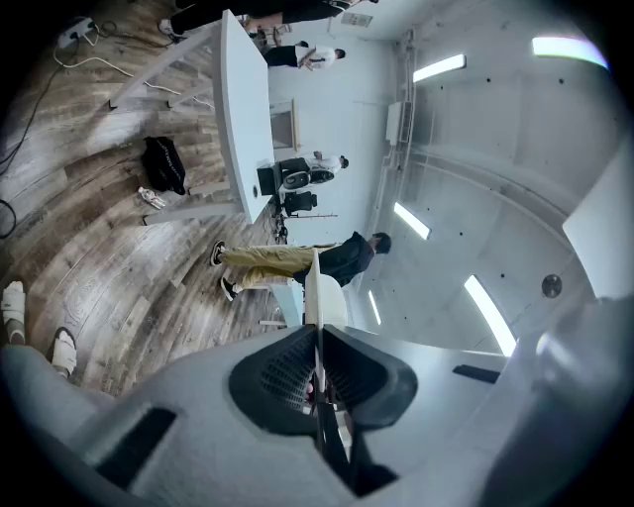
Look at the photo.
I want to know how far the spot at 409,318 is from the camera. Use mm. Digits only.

3661

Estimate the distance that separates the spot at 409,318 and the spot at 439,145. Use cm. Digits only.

421.5

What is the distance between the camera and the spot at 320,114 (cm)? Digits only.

258.6

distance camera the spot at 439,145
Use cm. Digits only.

187.1

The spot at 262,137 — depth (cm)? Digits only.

65.1

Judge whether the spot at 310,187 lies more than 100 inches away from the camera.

yes

